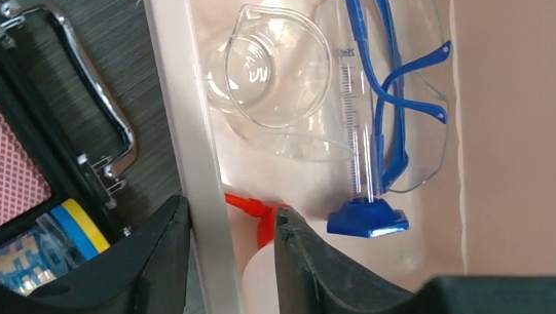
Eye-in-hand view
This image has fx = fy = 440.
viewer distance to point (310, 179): 0.290 m
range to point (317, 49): 0.277 m
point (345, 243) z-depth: 0.306 m
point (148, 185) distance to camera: 0.273 m
